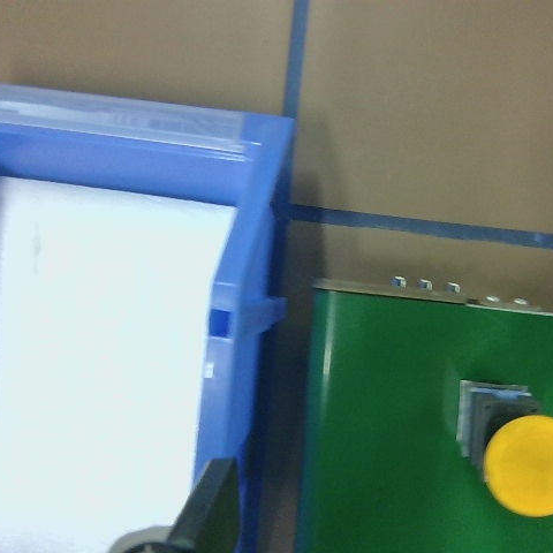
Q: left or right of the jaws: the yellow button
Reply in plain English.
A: To bring the tool in line with the yellow button, nudge it right.
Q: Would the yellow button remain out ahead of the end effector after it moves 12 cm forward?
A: no
